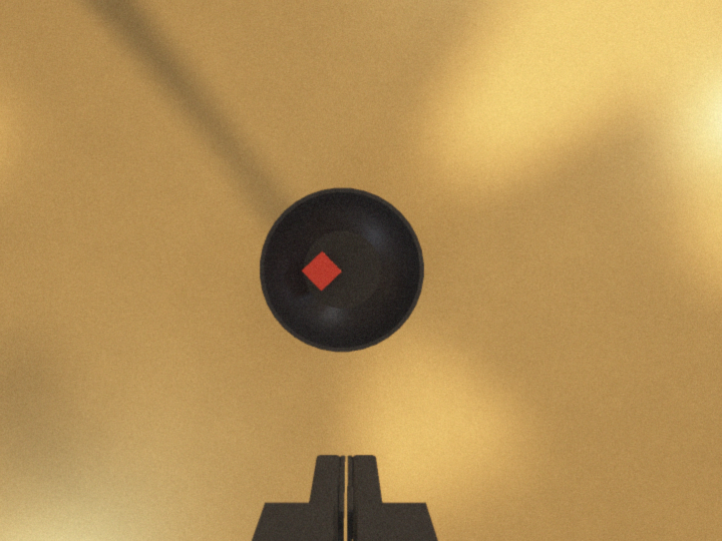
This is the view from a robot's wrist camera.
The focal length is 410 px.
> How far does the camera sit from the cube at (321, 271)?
11.5 inches
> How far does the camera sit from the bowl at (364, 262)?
12.3 inches
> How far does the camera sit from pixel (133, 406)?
12.2 inches
